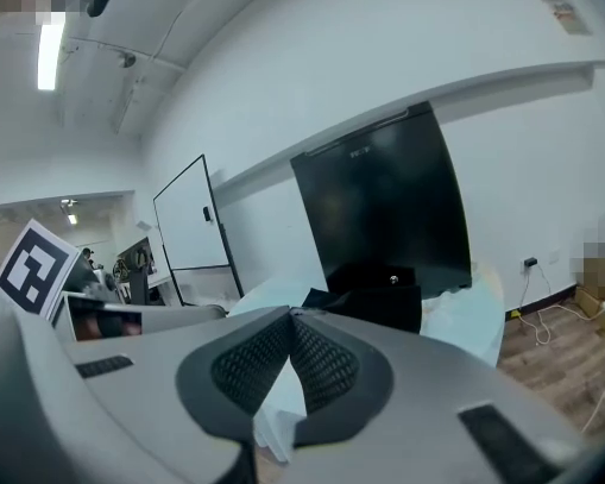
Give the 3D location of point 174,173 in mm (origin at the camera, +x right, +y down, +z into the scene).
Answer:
(-1488, -769, 1673)

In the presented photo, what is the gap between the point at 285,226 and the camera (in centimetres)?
132.0

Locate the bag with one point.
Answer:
(377,303)

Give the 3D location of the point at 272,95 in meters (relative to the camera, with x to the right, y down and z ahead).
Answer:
(-0.186, -0.971, 0.947)

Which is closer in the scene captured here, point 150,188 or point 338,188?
point 338,188

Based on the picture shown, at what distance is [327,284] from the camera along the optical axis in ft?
1.85

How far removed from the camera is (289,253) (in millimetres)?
1367

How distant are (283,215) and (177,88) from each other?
2.08 meters

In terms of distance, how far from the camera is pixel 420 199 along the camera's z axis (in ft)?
1.25

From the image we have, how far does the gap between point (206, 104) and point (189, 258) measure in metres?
1.49

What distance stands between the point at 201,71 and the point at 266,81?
98.6cm

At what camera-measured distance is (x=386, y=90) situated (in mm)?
690

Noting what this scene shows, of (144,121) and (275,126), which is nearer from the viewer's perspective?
(275,126)

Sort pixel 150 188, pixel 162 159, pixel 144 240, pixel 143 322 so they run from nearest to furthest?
1. pixel 143 322
2. pixel 162 159
3. pixel 150 188
4. pixel 144 240

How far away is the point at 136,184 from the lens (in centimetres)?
206.5

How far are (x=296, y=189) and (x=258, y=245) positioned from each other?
23.46 inches

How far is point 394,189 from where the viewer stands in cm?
40.0

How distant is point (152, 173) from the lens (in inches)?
77.66
